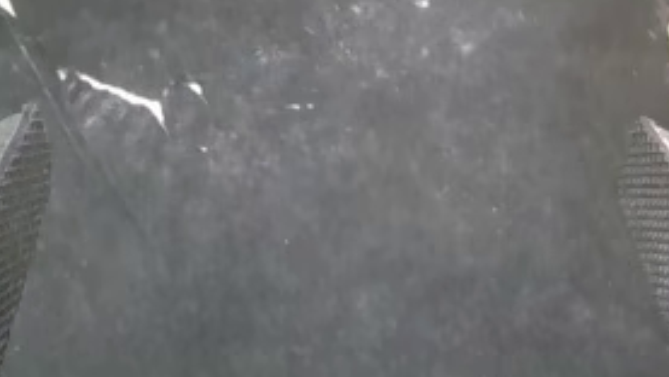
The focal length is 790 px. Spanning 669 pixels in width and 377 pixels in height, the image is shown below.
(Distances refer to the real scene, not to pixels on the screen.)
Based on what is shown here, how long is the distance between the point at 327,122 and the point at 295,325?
0.281 feet

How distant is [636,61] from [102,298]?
0.231 m

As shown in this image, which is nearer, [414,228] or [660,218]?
[660,218]

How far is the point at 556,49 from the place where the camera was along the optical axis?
0.331 m

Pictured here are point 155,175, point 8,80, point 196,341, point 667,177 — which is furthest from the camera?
point 8,80

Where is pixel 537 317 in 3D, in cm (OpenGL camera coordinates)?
(6.9, -4.4, -27.6)

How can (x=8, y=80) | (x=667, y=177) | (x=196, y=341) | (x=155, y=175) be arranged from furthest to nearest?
1. (x=8, y=80)
2. (x=155, y=175)
3. (x=196, y=341)
4. (x=667, y=177)

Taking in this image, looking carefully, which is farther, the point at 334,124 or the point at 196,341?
the point at 334,124

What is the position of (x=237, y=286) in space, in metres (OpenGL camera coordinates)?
(-0.035, -0.035, -0.284)

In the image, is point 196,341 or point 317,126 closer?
point 196,341

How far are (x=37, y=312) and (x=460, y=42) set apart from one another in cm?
20.1

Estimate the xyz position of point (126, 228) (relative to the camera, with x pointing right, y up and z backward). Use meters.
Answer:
(-0.080, -0.015, -0.295)

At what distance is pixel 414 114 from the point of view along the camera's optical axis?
12.51 inches

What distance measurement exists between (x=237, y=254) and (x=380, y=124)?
78mm

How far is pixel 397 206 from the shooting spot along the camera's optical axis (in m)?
0.298

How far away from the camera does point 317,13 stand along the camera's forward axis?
1.130ft

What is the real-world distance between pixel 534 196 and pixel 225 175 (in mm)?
117

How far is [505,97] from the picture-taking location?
0.321m

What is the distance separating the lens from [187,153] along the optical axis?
0.311m

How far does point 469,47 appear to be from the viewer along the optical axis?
33.3 cm

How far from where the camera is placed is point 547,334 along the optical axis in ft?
0.897

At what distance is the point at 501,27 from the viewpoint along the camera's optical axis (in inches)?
13.30

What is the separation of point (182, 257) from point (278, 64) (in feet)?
0.311
